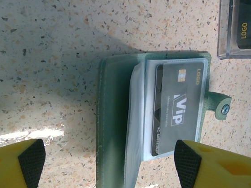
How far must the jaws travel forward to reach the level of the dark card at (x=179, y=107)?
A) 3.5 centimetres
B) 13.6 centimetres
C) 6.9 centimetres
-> C) 6.9 centimetres
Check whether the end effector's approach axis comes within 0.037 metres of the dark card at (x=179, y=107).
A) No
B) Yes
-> A) No
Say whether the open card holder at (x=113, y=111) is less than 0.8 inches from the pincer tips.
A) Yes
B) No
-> B) No
